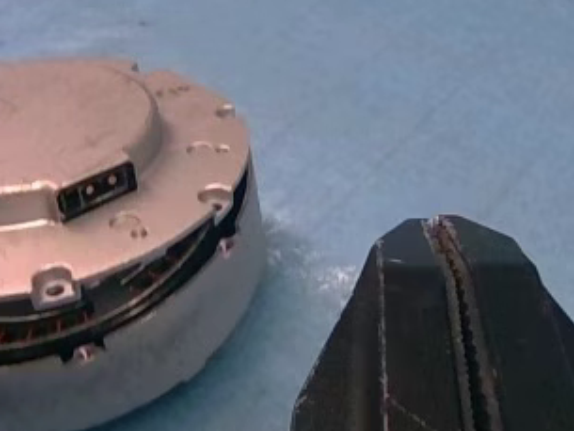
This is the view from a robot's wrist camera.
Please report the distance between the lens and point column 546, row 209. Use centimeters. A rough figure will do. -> about 22 cm
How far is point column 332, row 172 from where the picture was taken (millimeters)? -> about 240 mm
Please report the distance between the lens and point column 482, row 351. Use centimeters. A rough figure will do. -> about 7 cm
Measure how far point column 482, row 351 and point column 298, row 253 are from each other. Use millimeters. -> about 149 mm
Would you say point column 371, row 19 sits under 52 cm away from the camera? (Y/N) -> Y
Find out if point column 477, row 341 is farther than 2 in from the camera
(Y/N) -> Y
